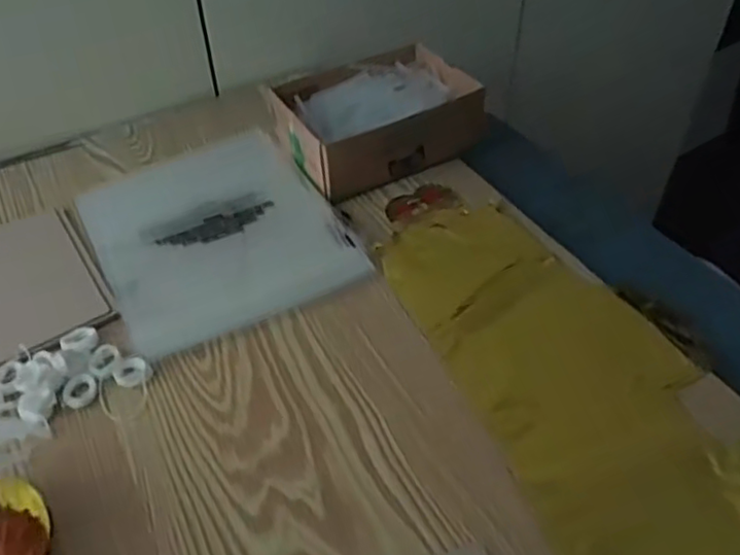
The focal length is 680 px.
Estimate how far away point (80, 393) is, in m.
0.504
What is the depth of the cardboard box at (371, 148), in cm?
68.5
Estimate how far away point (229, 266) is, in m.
0.620
